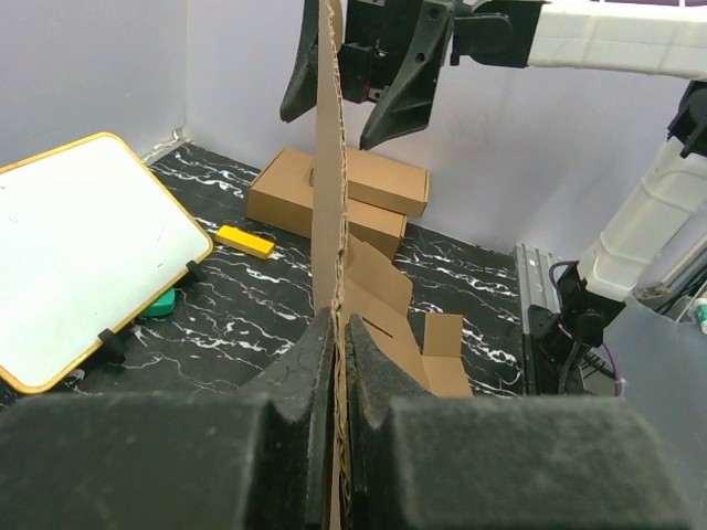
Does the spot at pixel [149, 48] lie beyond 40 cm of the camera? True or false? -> true
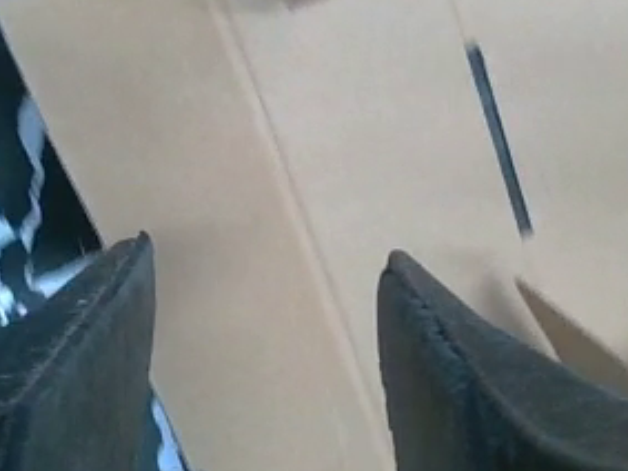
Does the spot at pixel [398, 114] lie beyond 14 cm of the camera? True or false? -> true
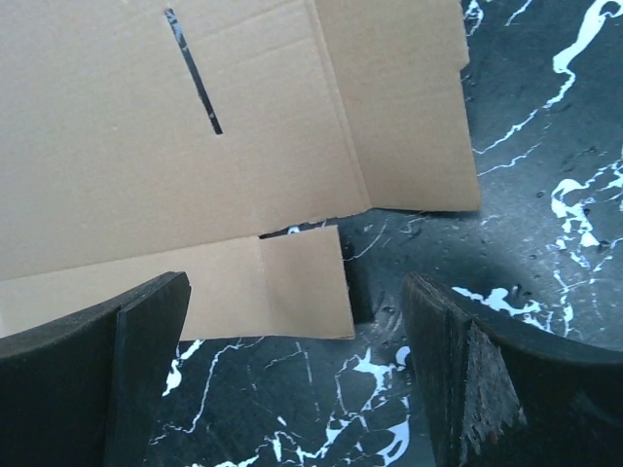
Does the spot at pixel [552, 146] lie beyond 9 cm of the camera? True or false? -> true
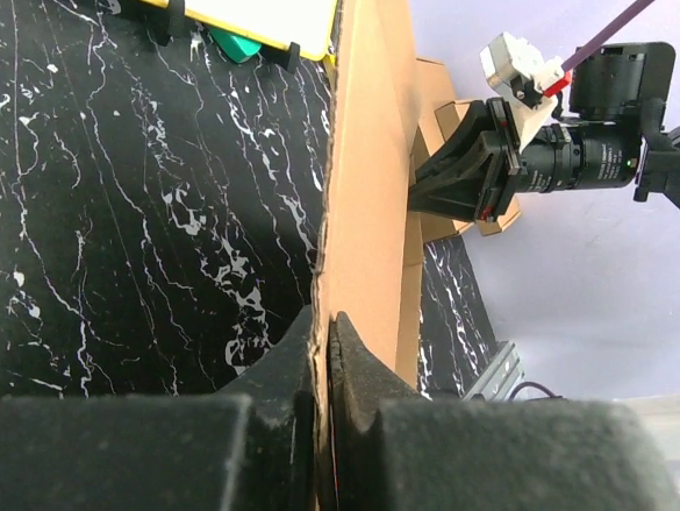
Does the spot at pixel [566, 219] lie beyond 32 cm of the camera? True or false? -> true
